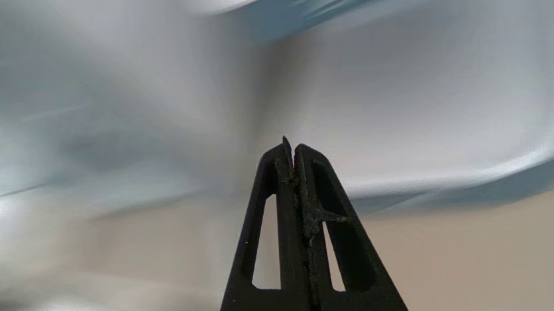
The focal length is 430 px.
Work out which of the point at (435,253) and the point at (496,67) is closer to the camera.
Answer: The point at (435,253)
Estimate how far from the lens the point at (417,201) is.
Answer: 48.1 centimetres
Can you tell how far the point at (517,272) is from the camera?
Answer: 38.6 centimetres
